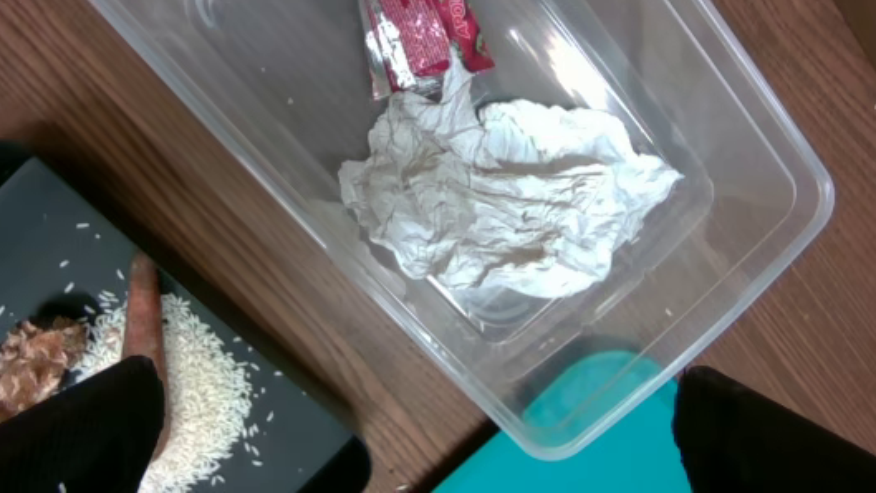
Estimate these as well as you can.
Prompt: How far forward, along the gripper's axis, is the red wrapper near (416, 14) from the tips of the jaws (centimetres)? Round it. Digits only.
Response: 21

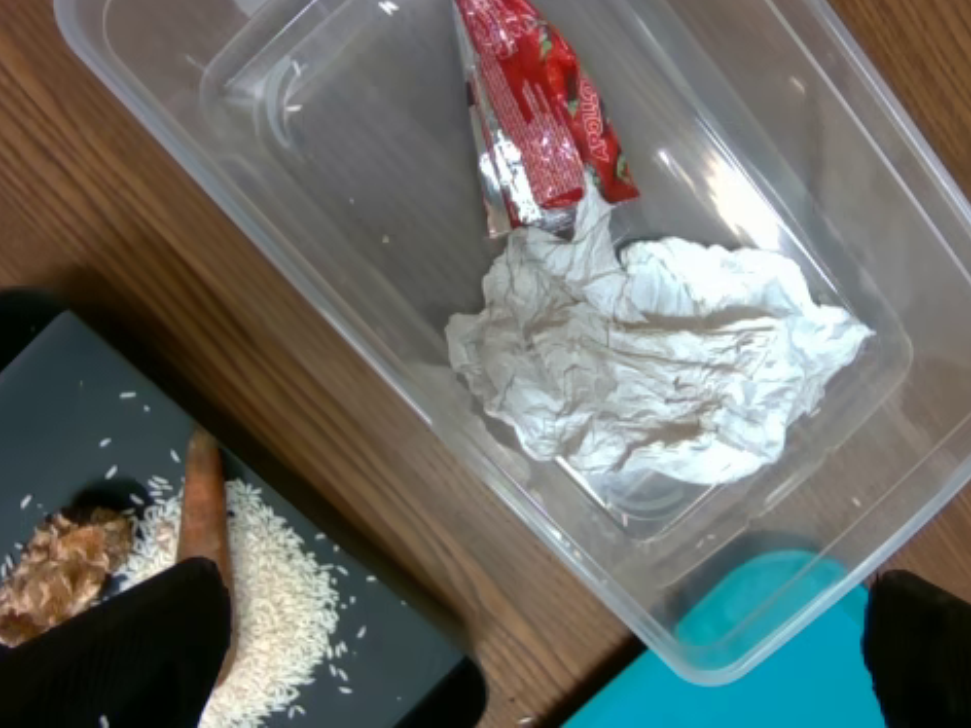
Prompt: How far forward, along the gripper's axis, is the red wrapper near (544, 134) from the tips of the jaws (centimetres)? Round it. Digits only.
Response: 21

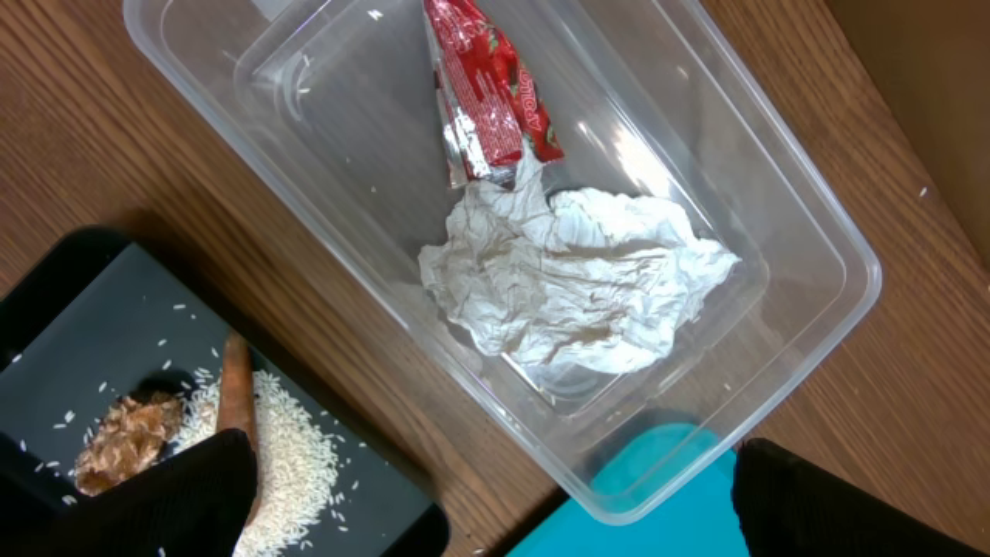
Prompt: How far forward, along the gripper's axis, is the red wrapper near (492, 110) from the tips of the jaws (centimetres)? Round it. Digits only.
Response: 21

